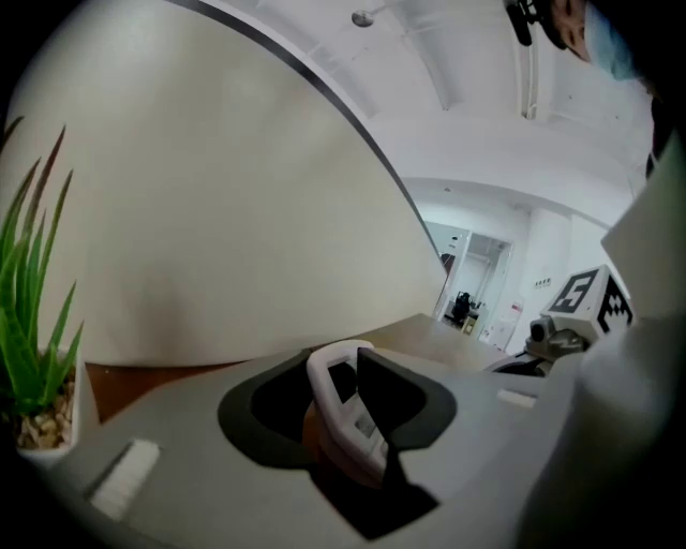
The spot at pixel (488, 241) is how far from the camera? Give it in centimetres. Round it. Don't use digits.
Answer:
three hundred one centimetres
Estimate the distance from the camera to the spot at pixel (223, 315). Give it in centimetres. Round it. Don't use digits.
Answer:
eleven centimetres
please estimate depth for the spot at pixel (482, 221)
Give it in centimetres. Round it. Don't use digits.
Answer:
two hundred seventy-one centimetres
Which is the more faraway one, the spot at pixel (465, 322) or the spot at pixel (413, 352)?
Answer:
the spot at pixel (465, 322)
